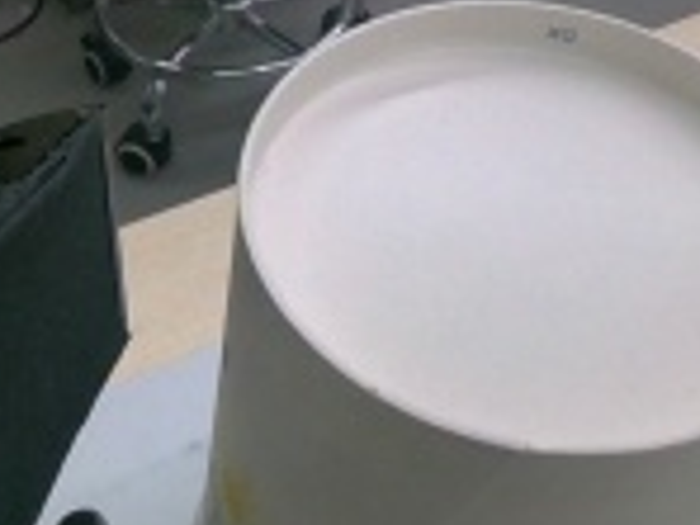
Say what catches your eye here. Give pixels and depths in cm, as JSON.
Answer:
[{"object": "cup", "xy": [532, 305], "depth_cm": 8.4}]

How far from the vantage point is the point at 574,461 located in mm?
75

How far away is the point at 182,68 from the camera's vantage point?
1.200 meters

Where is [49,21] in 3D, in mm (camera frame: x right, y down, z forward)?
(-416, -336, 1418)

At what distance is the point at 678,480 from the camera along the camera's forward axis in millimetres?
79

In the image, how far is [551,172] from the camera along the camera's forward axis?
95mm

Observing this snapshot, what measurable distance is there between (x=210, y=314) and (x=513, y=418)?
256 millimetres

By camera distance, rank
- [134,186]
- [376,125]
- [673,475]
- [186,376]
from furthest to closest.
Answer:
1. [134,186]
2. [186,376]
3. [376,125]
4. [673,475]

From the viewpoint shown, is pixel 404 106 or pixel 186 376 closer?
pixel 404 106

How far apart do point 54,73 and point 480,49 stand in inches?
52.37

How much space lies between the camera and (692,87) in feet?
0.332

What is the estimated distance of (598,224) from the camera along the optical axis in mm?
91

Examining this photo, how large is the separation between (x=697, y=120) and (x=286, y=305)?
0.047m

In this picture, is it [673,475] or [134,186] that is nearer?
[673,475]

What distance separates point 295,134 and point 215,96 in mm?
1236

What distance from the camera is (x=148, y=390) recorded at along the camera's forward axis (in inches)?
12.11

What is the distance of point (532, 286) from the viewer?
8.6cm

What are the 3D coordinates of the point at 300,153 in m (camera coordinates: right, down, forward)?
(-0.005, -0.010, 0.095)
